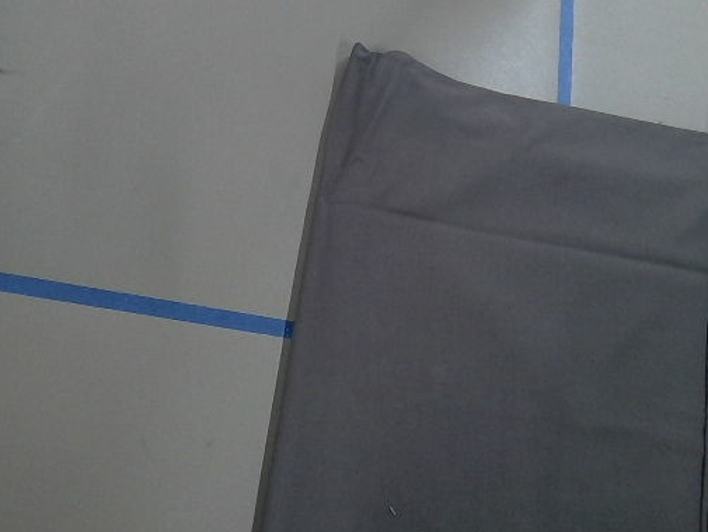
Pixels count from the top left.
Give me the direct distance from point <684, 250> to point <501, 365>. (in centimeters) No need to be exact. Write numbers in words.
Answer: Sixteen centimetres
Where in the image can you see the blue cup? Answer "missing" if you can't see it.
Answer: missing
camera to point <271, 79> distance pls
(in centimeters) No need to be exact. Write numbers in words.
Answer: Forty-one centimetres
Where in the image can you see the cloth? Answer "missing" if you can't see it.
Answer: <509, 364>
